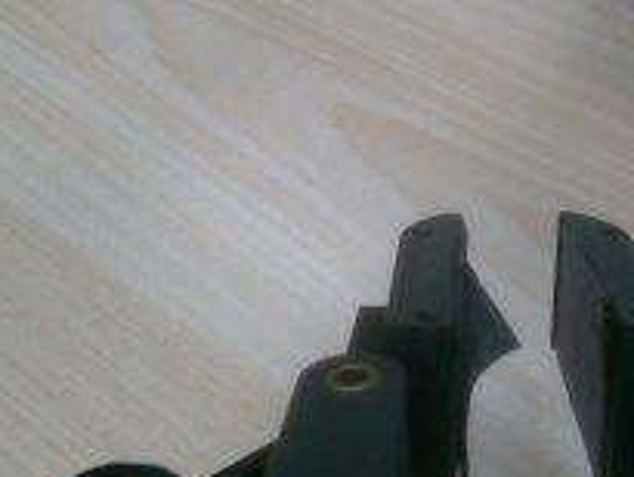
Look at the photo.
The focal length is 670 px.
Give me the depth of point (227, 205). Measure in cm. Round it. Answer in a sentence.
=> Point (227, 205) has a depth from the camera of 16 cm.
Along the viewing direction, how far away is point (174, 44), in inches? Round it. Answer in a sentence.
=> In camera coordinates, point (174, 44) has a depth of 8 in.
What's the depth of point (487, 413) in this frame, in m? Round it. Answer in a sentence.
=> The camera sees point (487, 413) at a depth of 0.13 m.
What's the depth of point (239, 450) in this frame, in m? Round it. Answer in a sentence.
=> Point (239, 450) has a depth from the camera of 0.14 m.
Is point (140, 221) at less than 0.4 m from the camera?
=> yes
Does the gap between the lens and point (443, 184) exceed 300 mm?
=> no
